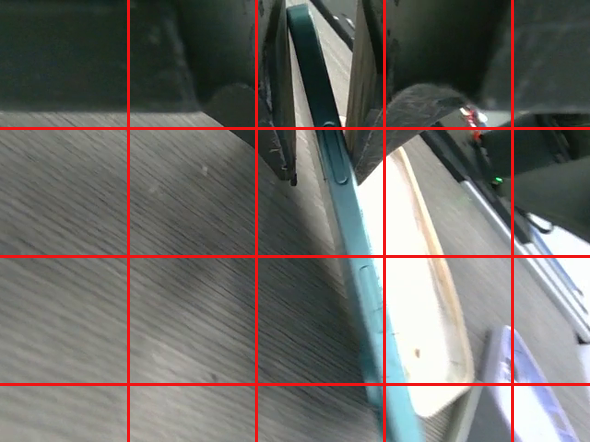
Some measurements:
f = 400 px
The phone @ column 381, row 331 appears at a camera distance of 4.4 inches.
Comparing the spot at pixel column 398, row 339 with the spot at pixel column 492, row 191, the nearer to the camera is the spot at pixel column 398, row 339.
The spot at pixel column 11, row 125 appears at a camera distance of 4.2 inches.
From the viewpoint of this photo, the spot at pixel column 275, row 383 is 5.4 inches away.
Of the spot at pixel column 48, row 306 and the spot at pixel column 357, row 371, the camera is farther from the spot at pixel column 357, row 371.
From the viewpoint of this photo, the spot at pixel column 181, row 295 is 4.9 inches away.
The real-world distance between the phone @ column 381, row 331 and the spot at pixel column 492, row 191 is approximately 12.6 inches.
